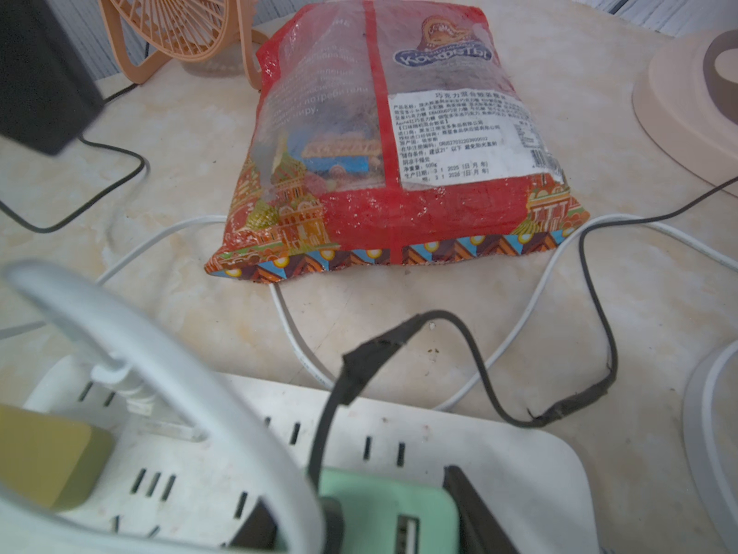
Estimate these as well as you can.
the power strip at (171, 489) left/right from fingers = left by 68 mm
